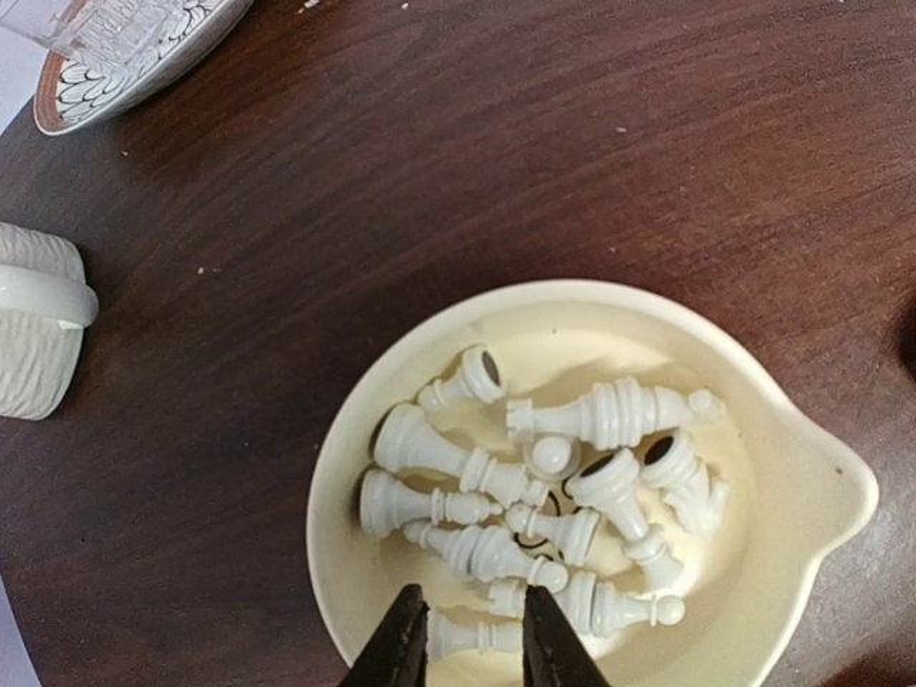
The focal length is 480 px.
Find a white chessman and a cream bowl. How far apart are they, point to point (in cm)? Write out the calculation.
White chessman: pixel (408, 444), depth ≈ 12.5 cm
Cream bowl: pixel (558, 337), depth ≈ 12.9 cm
Gap in the image plane ≈ 4.9 cm
Depth gap = 12.9 - 12.5 = 0.4 cm
Straight-line distance = √(gap in the image plane² + depth gap²) = √(4.9² + 0.4²) = 4.9 cm
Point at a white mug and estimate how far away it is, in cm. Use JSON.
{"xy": [55, 299], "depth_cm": 14.1}
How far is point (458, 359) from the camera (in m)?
0.128
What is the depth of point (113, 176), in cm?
20.3
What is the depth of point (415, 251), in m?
0.157
